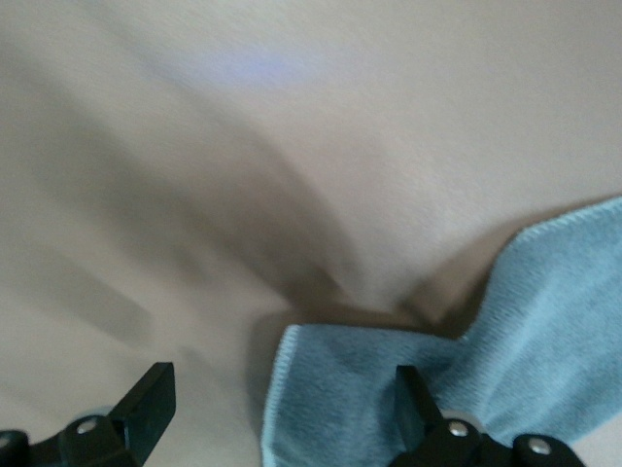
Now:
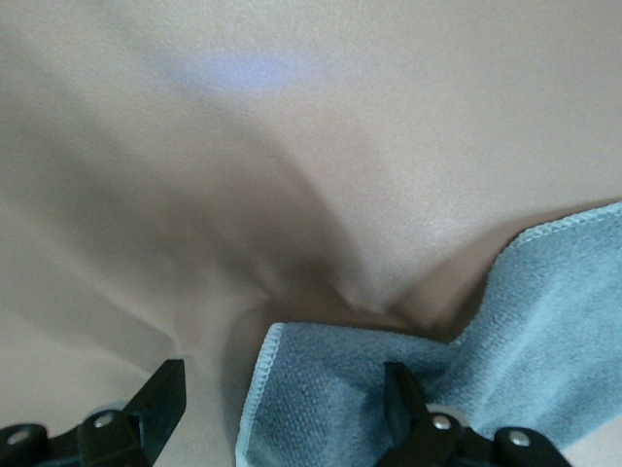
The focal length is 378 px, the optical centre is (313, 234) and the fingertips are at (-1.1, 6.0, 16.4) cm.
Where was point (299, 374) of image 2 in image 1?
[314, 371]
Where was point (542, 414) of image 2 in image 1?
[554, 405]
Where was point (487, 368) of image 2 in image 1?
[489, 361]
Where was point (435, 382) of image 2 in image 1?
[442, 376]
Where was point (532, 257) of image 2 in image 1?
[529, 255]
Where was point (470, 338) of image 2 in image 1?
[474, 333]
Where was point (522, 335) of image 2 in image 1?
[522, 329]
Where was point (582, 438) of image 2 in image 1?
[597, 427]
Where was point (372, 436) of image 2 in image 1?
[386, 428]
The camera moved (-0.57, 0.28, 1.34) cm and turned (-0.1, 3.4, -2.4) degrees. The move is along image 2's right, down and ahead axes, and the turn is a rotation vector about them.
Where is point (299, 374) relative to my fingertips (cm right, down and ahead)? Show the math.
Match in image 1: (314, 371)
Lens distortion: small
Without the rotation = (314, 371) rotated by (0.1, -3.4, 2.4) degrees = (286, 370)
Parallax in x = 286 - 299 = -13 px
Pixels from centre = 286 - 313 = -27 px
Depth = (focal length * move right - pixels from centre * move ahead) / parallax = (378 * (-0.57) - (-27) * 1.34) / (-13) = (-215.46 - (-36.18)) / (-13) = -179.28 / (-13) = 13.8 cm
Right of the camera = (x - centre x) * depth / focal length = (299 - 313) * 13.8 / 378 = -0.5 cm
Down from the camera = (y - centre y) * depth / focal length = (374 - 234) * 13.8 / 378 = 5.1 cm
From the fingertips = (right, down, depth) - fingertips = (-0.5, 5.1, 13.8) - (-1.1, 6.0, 16.4) = (0.6, -0.9, -2.6) cm
Between the fingers? maybe
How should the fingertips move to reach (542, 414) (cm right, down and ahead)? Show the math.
Match in image 1: (554, 405)
Lens distortion: small
Without the rotation = (554, 405) rotated by (0.1, -3.4, 2.4) degrees = (516, 407)
Parallax in x = 516 - 542 = -26 px
Pixels from centre = 516 - 313 = 203 px
Depth = (focal length * move right - pixels from centre * move ahead) / parallax = (378 * (-0.57) - 203 * 1.34) / (-26) = (-215.46 - 272.02) / (-26) = -487.48 / (-26) = 18.7 cm
Right of the camera ≈ 11.5 cm
Down from the camera ≈ 9.0 cm
From the fingertips = (right, down, depth) - fingertips = (11.5, 9.0, 18.7) - (-1.1, 6.0, 16.4) = (12.6, 3.0, 2.3) cm
Between the fingers? no
